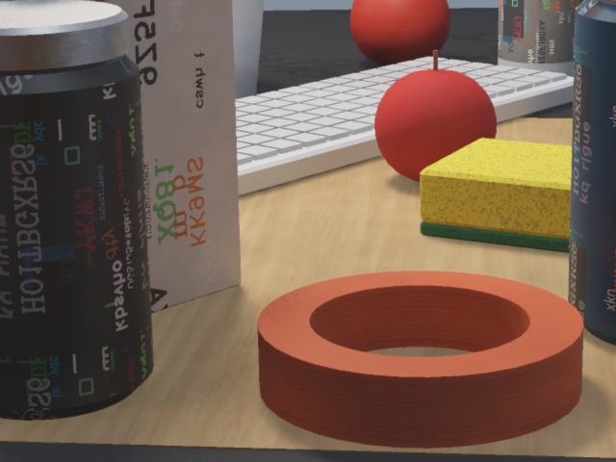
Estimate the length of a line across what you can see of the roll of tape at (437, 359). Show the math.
Actual size ≈ 10.8 cm
Endpoints: (259, 359), (581, 359)
Apparent size = 581 - 259 = 322 px
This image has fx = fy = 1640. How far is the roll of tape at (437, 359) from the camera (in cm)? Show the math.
Distance = focal length · actual size / apparent size = 1640 · 10.8 / 322 = 55.0 cm
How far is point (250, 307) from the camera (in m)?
0.655
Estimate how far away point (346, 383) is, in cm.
51.8
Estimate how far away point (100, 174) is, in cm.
52.7
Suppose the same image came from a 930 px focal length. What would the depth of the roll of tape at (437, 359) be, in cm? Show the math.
Distance = focal length · actual size / apparent size = 930 · 10.8 / 322 = 31.2 cm
